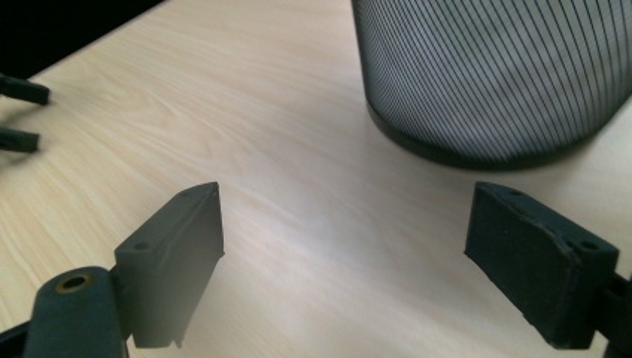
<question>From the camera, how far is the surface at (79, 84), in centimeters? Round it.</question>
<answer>43 cm.</answer>
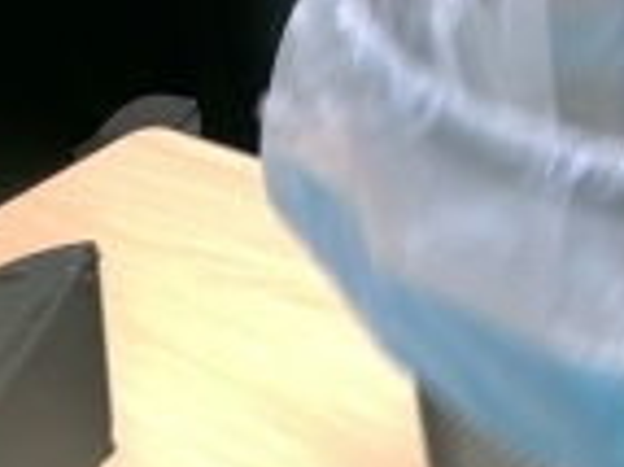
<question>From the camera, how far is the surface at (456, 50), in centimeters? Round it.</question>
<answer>28 cm.</answer>
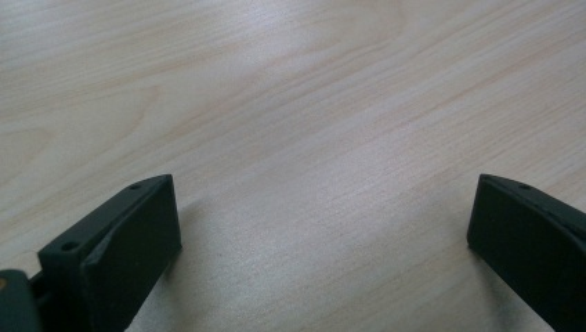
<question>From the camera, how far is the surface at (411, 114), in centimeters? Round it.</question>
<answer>15 cm.</answer>
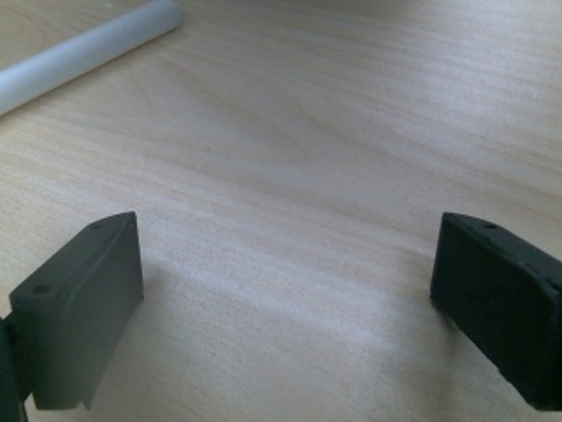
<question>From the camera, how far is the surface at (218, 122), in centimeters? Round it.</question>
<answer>13 cm.</answer>
